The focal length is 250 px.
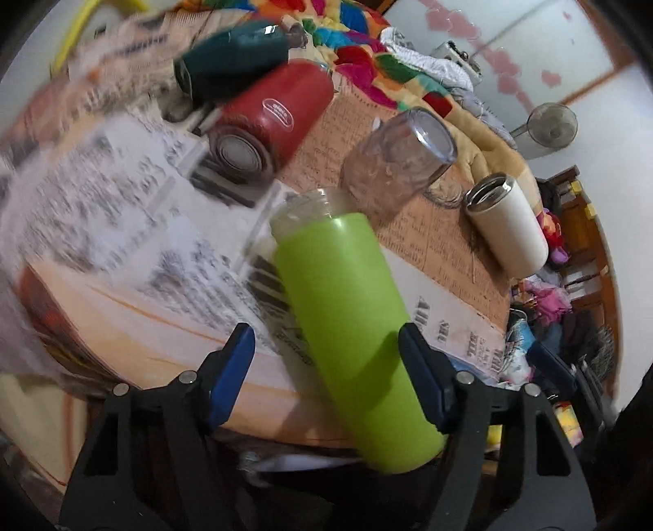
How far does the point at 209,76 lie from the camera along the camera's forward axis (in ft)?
0.506

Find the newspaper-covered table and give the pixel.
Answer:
(123, 213)

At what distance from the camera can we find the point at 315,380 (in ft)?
0.603

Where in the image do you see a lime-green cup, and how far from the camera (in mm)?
(347, 319), 136 mm

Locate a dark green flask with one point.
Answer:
(233, 61)

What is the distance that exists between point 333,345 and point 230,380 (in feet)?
0.225

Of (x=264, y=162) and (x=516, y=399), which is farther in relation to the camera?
(x=264, y=162)

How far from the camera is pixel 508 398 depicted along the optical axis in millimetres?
62

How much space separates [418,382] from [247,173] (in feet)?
0.564

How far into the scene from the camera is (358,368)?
13.3 centimetres

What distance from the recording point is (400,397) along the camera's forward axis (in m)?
0.126

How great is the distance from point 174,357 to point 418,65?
0.985 meters

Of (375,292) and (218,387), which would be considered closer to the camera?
(218,387)

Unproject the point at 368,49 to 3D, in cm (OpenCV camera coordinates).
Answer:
(11.1, -56.4, 47.5)

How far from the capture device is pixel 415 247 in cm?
26.9

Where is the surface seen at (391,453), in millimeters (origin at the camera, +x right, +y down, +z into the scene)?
(41, 120, 122)

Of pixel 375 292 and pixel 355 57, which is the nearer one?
pixel 375 292

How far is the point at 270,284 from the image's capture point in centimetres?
18.7

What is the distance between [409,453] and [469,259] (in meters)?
0.273

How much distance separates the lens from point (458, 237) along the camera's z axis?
0.311m

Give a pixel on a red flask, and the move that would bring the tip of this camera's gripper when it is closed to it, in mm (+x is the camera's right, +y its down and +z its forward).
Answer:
(274, 123), offset (-36, -132, 22)
